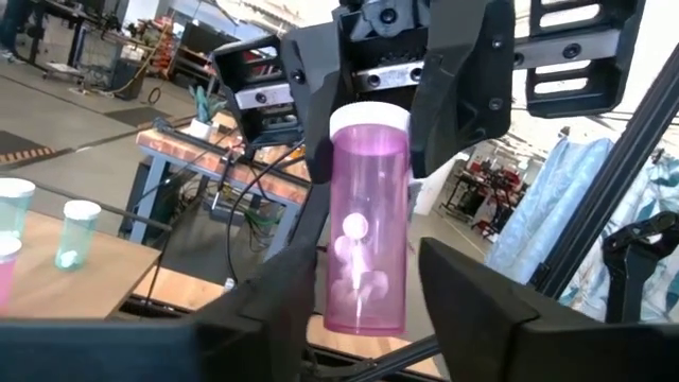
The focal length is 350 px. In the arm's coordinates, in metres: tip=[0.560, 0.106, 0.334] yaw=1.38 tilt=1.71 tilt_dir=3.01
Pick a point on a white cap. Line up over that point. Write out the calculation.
White cap: at (369, 116)
Where the gripper would land: (373, 253)
Gap right in the image: about -0.017 m
Gap up in the image: about 0.017 m
Image right, in the arm's axes = (cos(yaw), sin(yaw)) = (cos(1.38), sin(1.38)) = (0.190, 0.982)
Image up, in the arm's axes = (-sin(yaw), cos(yaw)) = (-0.982, 0.190)
Move = gap right * image right + gap up * image up = -0.017 * (0.190, 0.982) + 0.017 * (-0.982, 0.190) = (-0.020, -0.013) m
Target = tip + move = (0.560, 0.106) + (-0.020, -0.013) = (0.540, 0.093) m
Distance to move = sqrt((-0.020)^2 + (-0.013)^2) = 0.024 m
Lined up before moving (within 0.02 m)? 0.024 >= 0.02, so no
